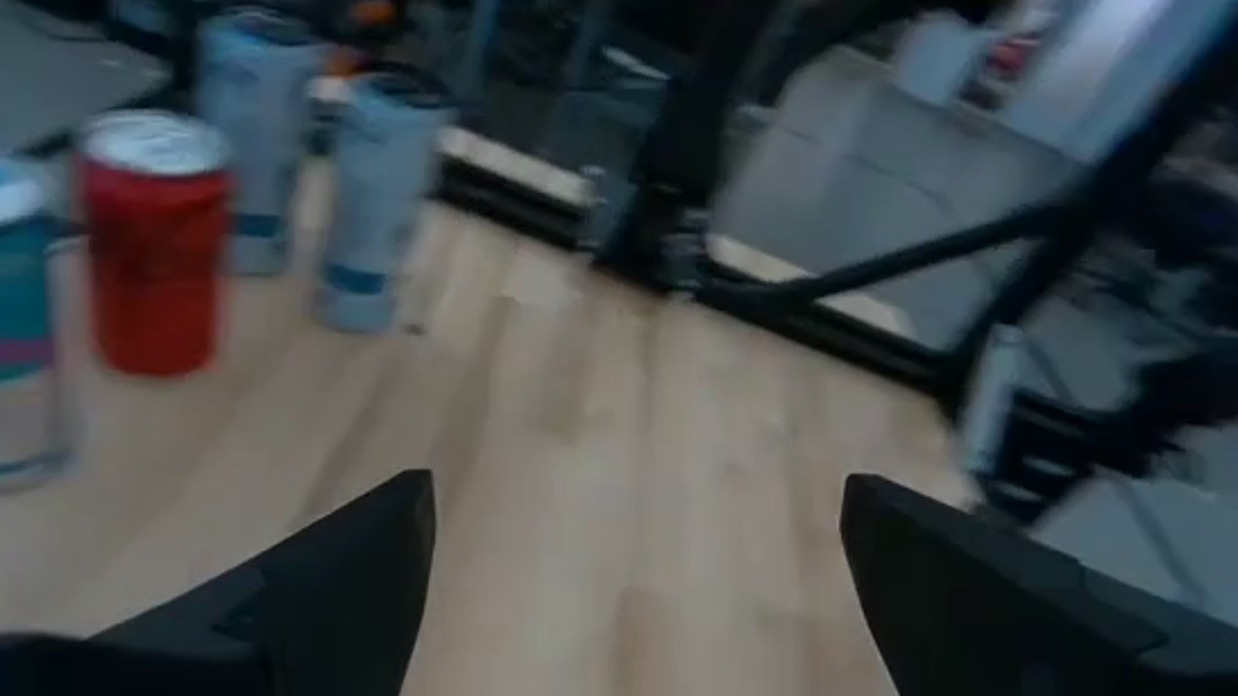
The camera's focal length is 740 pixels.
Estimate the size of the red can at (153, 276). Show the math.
Physical size: about 12.8 cm
Endpoints: (153, 112), (153, 375)
Size in the image = 375 - 112 = 263 px
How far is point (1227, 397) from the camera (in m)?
0.76
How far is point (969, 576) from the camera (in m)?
0.08
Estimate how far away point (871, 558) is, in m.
0.10
